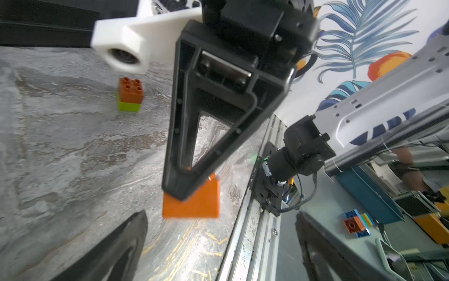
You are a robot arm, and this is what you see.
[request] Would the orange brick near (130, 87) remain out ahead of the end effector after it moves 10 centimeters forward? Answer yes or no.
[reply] yes
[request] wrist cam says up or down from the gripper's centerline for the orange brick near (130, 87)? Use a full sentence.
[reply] To be aimed dead at the orange brick near (130, 87), I should move in my camera view up.
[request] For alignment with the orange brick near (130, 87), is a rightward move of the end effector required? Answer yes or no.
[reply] no
